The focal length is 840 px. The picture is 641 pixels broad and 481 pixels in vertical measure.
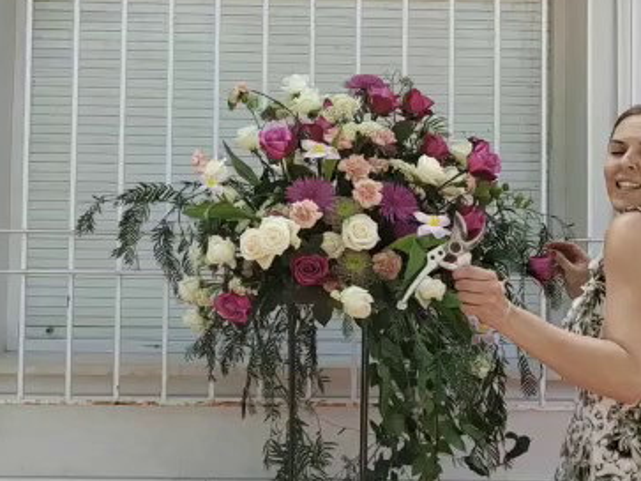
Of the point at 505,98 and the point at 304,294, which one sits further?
the point at 505,98

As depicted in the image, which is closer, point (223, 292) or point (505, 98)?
point (223, 292)

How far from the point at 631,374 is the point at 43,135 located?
1.99 meters

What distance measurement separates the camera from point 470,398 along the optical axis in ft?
5.02

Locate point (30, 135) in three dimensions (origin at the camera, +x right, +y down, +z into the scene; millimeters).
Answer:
(-898, -326, 2666)

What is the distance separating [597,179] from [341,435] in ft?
3.39

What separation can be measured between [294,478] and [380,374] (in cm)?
43

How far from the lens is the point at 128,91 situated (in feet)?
8.80

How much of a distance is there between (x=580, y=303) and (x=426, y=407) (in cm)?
40

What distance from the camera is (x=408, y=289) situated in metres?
1.42

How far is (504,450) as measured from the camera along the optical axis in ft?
7.14

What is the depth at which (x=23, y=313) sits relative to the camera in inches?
94.8

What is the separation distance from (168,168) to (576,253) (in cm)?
114

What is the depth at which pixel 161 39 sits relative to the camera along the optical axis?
2.69 m

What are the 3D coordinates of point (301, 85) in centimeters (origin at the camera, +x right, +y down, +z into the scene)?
(-4, -30, 165)

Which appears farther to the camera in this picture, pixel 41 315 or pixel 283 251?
pixel 41 315

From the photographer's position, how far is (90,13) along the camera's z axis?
8.97ft

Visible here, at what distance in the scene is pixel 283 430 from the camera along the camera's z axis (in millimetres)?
2212

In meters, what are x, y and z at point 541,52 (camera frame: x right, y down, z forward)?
(0.70, -0.59, 2.64)

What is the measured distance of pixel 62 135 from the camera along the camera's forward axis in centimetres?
268

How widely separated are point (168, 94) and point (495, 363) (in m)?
1.25
